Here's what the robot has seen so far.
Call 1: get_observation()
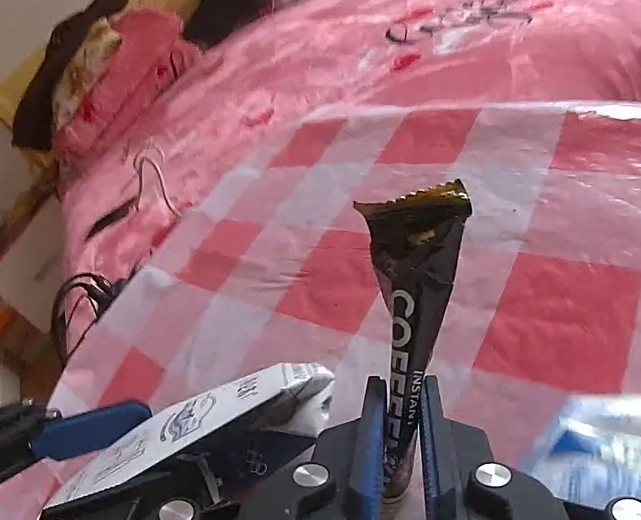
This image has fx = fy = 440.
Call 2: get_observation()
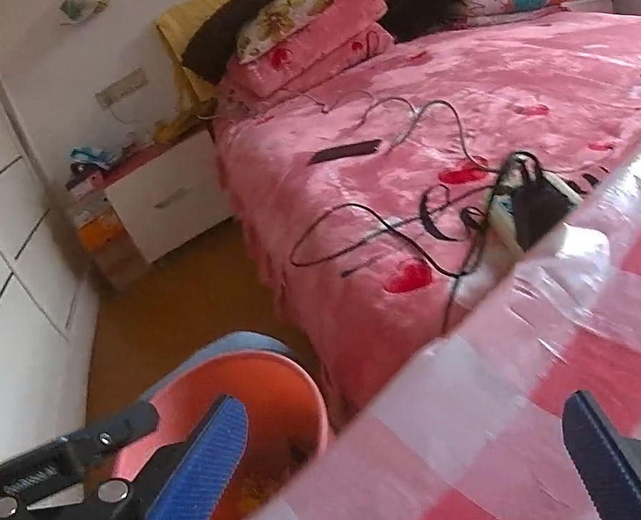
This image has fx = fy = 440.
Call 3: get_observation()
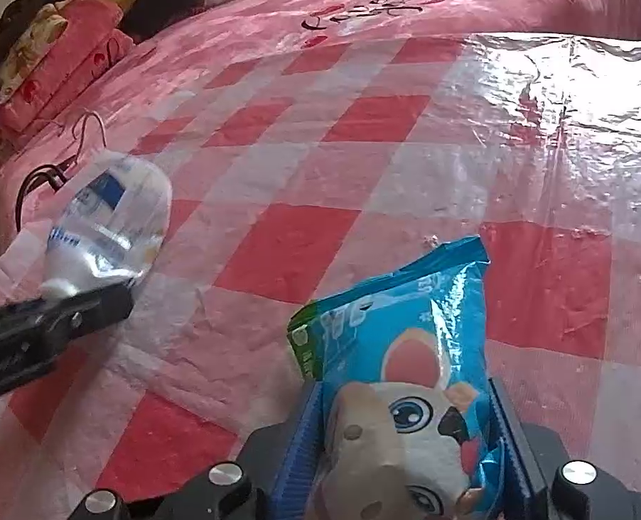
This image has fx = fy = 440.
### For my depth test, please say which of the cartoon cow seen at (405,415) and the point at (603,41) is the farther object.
the point at (603,41)

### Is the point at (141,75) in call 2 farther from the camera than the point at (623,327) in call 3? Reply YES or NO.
YES

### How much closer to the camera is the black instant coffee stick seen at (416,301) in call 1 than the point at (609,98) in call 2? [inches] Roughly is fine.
21in

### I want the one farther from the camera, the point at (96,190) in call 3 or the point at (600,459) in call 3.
the point at (96,190) in call 3

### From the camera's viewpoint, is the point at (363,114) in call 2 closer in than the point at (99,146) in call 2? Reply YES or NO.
YES

